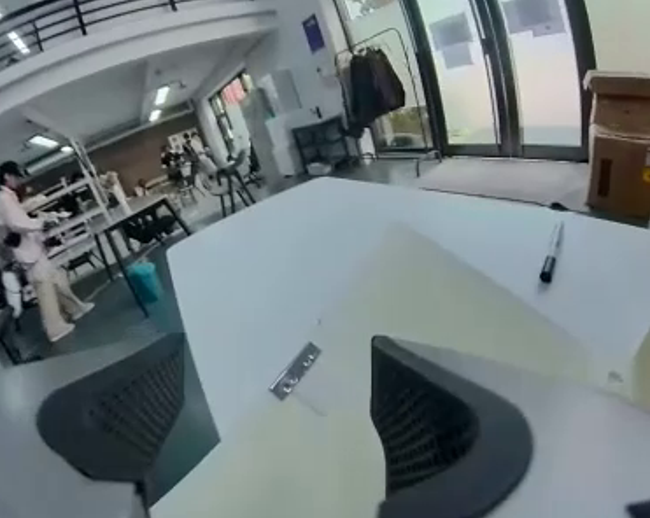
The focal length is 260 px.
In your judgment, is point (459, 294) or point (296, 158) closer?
point (459, 294)

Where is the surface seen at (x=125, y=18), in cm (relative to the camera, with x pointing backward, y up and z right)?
(-184.9, 293.2, -236.7)

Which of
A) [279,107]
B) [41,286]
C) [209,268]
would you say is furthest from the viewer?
[279,107]

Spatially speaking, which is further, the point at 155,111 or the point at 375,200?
the point at 155,111

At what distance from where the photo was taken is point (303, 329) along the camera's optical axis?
0.341m

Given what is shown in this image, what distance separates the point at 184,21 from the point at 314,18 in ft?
5.364

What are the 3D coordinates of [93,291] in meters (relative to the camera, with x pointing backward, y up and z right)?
(-2.400, -0.484, -2.625)

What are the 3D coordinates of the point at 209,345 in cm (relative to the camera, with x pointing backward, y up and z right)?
(-34.2, -12.4, -15.4)

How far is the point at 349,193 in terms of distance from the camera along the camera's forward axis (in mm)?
709

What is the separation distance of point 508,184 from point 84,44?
4.454 m

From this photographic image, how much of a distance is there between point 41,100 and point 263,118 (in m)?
3.456

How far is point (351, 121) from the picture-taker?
291.0 centimetres

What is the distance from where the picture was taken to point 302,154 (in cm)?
373.8

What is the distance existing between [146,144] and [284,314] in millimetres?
5315

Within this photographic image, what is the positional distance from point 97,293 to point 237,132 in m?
3.688

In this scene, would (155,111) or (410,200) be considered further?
(155,111)

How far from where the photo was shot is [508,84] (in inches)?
75.49

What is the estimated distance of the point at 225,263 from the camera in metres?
0.544

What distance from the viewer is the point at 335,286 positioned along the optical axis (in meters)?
0.399

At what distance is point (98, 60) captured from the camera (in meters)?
1.785

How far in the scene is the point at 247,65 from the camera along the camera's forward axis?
12.654ft

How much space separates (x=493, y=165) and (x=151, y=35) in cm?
404.8

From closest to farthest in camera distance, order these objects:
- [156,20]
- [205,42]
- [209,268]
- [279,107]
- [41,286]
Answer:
[209,268]
[41,286]
[156,20]
[205,42]
[279,107]
